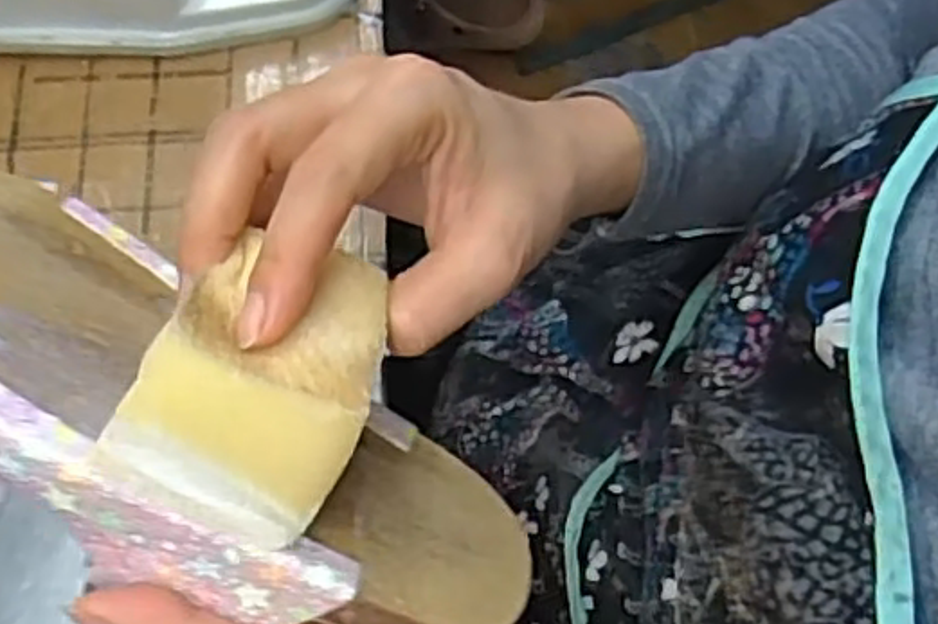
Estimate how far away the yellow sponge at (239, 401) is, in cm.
25.1
